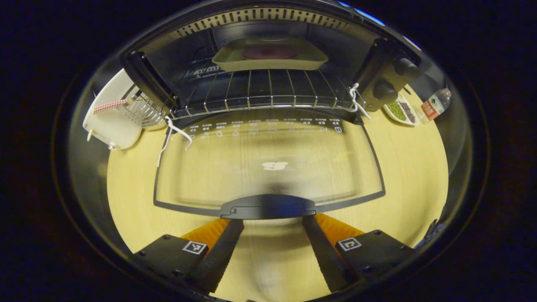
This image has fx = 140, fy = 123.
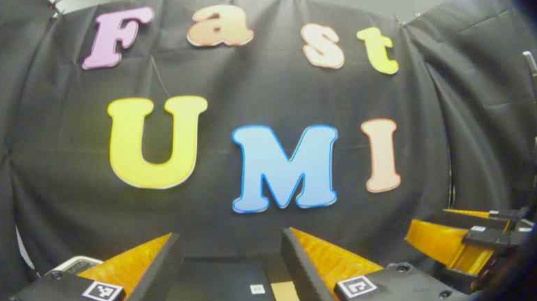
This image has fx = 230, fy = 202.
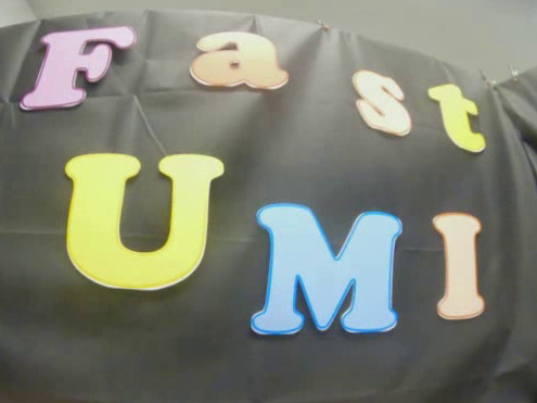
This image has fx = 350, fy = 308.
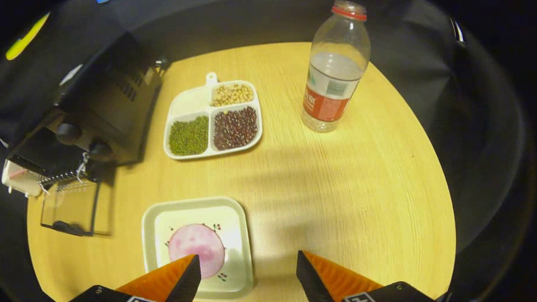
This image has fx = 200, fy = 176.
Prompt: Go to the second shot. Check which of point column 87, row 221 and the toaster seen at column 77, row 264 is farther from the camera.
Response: point column 87, row 221

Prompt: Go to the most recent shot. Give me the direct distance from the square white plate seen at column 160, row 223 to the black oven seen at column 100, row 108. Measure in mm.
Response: 204 mm

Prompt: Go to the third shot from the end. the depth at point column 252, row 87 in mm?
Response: 748 mm

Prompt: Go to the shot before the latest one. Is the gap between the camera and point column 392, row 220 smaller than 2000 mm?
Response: yes

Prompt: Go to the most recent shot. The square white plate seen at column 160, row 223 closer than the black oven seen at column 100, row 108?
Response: no

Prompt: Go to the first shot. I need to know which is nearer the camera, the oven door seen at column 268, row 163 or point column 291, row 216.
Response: point column 291, row 216

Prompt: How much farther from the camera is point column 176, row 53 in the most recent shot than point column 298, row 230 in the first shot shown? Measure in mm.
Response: 249 mm

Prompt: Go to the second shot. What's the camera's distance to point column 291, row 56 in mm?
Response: 788 mm

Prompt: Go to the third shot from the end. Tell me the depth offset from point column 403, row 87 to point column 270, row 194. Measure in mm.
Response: -135 mm

